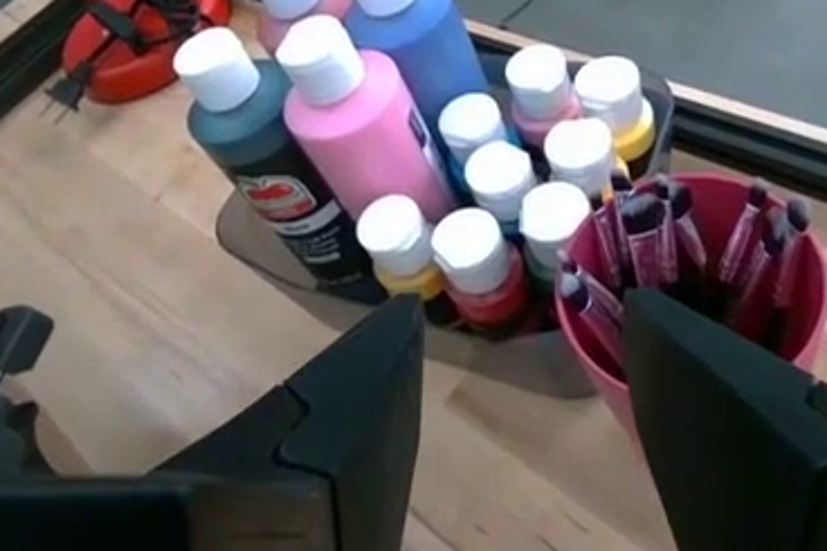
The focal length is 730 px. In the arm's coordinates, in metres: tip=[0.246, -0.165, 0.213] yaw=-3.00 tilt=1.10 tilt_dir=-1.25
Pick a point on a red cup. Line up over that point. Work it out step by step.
Red cup: pixel (718, 192)
Where the gripper would land: below the picture
Gap right in the picture ≈ 0.039 m
Gap up in the picture ≈ 0.093 m
Picture right, in the arm's axes = (cos(yaw), sin(yaw)) = (cos(-3.00), sin(-3.00)) = (-0.990, -0.141)
Picture up, in the arm's axes = (-sin(yaw), cos(yaw)) = (0.141, -0.990)
Move = gap right × picture right + gap up × picture up = 0.039 × (-0.990, -0.141) + 0.093 × (0.141, -0.990) = (-0.025, -0.098) m
New position = tip + move = (0.246, -0.165) + (-0.025, -0.098) = (0.221, -0.263) m
Distance to move = √((-0.025)² + (-0.098)²) = 0.101 m
Lined up before moving (within 0.02 m)? 0.101 ≥ 0.02, so no
